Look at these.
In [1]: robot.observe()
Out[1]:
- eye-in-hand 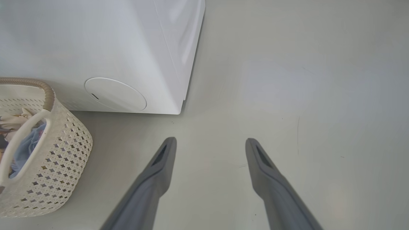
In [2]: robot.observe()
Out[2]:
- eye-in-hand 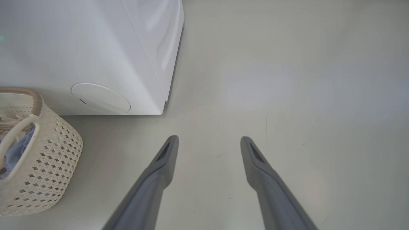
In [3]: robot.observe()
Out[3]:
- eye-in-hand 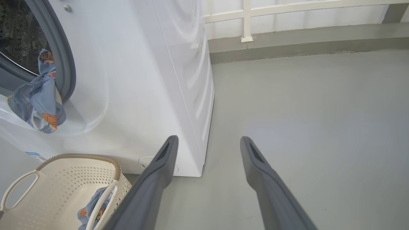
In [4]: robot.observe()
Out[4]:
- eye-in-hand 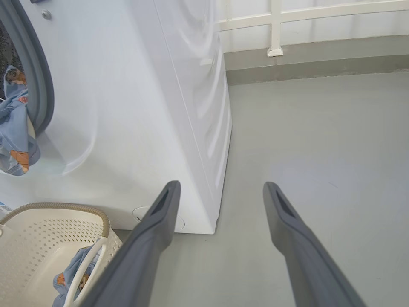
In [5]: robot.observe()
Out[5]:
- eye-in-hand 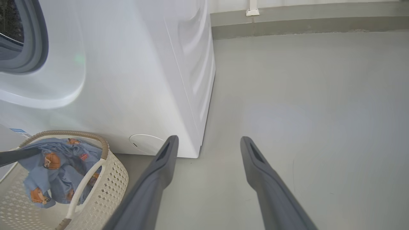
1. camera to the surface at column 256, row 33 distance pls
Depth: 80.3 cm.
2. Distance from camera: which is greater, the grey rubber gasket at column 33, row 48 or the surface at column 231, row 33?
The surface at column 231, row 33.
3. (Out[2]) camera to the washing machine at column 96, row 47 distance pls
Somewhere near 20.1 cm.
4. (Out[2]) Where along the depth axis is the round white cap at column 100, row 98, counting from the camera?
About 30.0 cm from the camera.
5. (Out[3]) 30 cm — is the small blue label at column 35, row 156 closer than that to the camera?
nope
